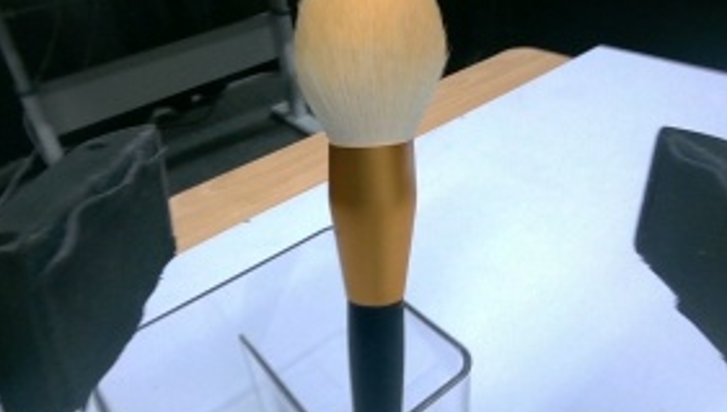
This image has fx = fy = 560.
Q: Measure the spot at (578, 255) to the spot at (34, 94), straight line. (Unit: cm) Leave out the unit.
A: 146.0
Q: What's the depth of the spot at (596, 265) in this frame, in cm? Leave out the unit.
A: 30.4
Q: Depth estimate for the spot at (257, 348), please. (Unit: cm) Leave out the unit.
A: 18.4
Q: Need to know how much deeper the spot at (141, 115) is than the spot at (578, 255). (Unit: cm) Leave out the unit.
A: 171.1
